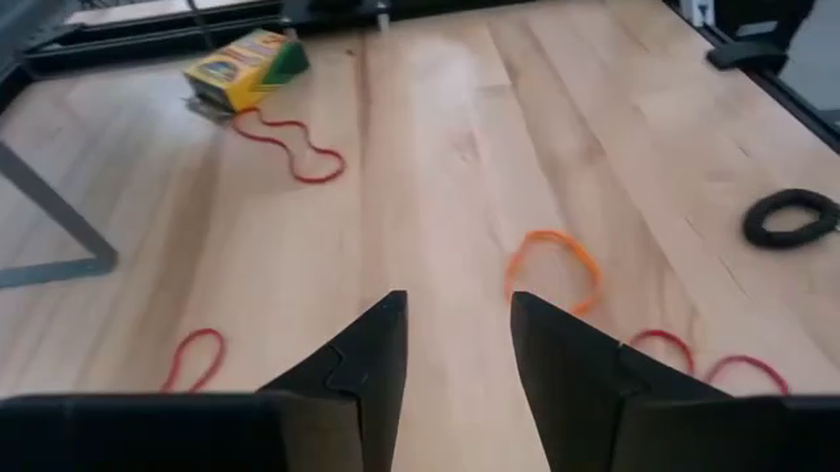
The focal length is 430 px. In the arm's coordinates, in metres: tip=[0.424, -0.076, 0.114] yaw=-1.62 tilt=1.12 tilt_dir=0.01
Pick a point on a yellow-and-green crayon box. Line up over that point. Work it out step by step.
Yellow-and-green crayon box: pixel (257, 63)
Spot straight below the gripper: (482, 462)
Gap right in the picture ≈ -0.177 m
Gap up in the picture ≈ 0.341 m
Picture right, in the arm's axes = (cos(yaw), sin(yaw)) = (cos(-1.62), sin(-1.62)) = (-0.049, -0.999)
Picture up, in the arm's axes = (-sin(yaw), cos(yaw)) = (0.999, -0.049)
Move = gap right × picture right + gap up × picture up = -0.177 × (-0.049, -0.999) + 0.341 × (0.999, -0.049) = (0.349, 0.160) m
Goal = tip + move = (0.424, -0.076) + (0.349, 0.160) = (0.773, 0.084) m
Distance to move = √(0.349² + 0.160²) = 0.384 m
Lined up to begin with (within 0.02 m)? 0.384 ≥ 0.02, so no
